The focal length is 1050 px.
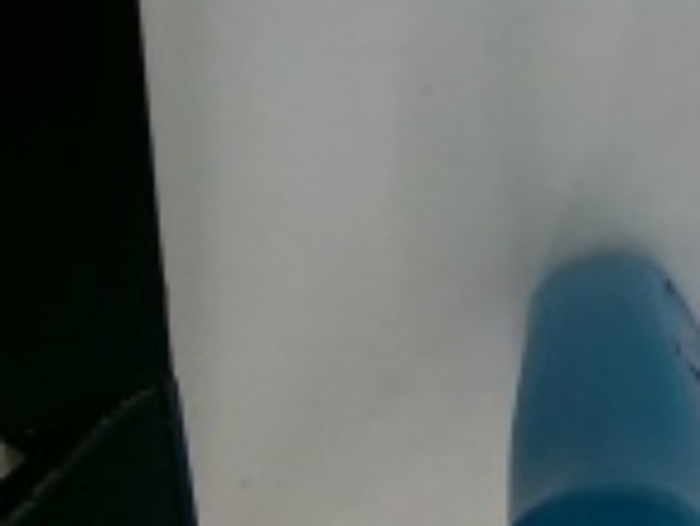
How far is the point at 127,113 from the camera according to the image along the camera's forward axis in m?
0.404

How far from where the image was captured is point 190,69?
0.308 metres

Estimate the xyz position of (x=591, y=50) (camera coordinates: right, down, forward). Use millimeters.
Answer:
(65, -58, 282)

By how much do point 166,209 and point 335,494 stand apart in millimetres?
101

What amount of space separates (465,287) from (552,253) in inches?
1.08

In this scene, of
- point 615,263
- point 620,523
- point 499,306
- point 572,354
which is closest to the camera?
point 620,523

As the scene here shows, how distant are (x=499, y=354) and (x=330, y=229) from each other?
0.202 feet

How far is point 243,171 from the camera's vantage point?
1.028 ft

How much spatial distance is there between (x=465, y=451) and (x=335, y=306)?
0.060 m

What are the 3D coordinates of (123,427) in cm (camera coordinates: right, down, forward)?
(-1.8, 1.4, 9.3)

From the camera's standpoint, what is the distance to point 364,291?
1.036 ft

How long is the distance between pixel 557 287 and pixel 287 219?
82 mm

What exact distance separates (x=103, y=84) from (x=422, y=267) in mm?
152

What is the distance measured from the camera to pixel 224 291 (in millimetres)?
325

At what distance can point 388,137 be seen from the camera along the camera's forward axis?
30.1 cm

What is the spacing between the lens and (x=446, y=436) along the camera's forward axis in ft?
1.060

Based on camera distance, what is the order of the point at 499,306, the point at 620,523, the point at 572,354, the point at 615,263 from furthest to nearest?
the point at 499,306 → the point at 615,263 → the point at 572,354 → the point at 620,523

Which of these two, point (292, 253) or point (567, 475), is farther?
point (292, 253)

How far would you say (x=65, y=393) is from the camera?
1.504ft

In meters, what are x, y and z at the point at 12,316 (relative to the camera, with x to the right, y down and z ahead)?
(-0.125, 0.021, 0.436)

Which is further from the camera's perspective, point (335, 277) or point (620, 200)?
point (335, 277)

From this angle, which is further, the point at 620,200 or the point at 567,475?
the point at 620,200

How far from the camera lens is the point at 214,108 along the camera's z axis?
310 mm
